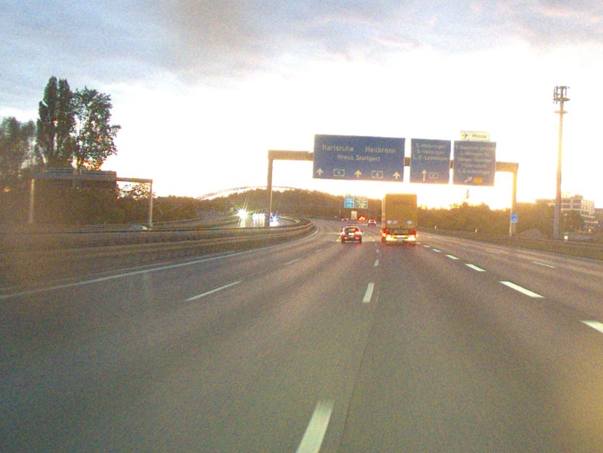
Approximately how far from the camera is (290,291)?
22060 millimetres

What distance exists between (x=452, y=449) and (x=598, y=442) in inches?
43.9

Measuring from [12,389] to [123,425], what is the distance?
213 cm

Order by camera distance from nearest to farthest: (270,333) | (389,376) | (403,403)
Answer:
(403,403), (389,376), (270,333)

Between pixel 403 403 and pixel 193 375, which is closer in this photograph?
pixel 403 403

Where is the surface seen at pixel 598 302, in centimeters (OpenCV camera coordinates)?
(627, 154, 1892)

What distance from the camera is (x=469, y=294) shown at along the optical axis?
21053mm

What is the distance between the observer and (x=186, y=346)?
11.9m

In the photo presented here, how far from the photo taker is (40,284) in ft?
78.4

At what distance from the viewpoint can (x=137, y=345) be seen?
482 inches

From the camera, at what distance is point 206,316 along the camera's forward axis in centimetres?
1597

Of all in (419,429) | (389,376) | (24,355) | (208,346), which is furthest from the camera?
(208,346)

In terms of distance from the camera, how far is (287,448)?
254 inches

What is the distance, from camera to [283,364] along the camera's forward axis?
10.3 meters

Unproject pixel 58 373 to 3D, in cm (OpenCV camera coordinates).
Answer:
(-251, 145, 988)

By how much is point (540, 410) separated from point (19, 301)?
43.8 feet

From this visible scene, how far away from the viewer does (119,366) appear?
10338mm

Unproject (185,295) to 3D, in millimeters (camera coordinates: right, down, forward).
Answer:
(-2518, 1444, 20559)

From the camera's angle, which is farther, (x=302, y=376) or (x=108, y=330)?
(x=108, y=330)

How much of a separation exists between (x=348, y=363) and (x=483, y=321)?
17.0 feet

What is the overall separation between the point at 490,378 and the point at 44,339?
21.2 ft

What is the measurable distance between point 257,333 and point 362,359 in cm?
298

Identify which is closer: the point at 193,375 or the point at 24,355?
the point at 193,375
